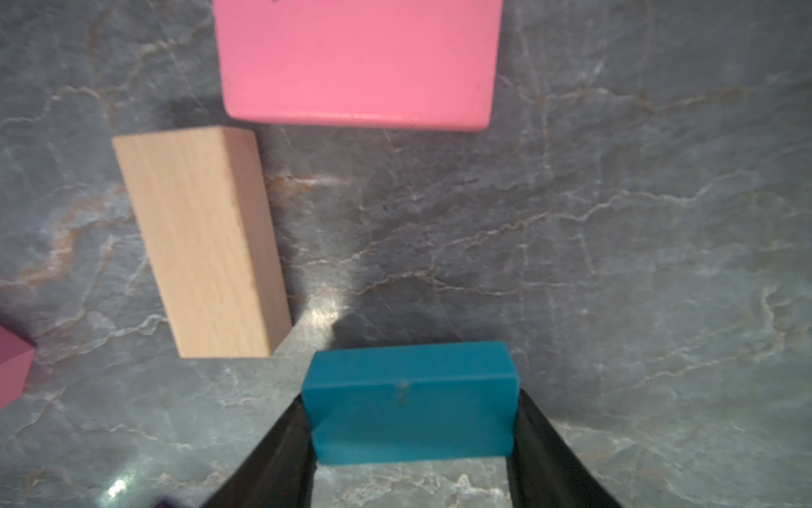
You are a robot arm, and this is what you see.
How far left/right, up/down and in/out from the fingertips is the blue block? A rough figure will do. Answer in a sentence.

Along the gripper's own axes, the blue block is offset from the fingertips by 0 mm left, 16 mm up and 10 mm back.

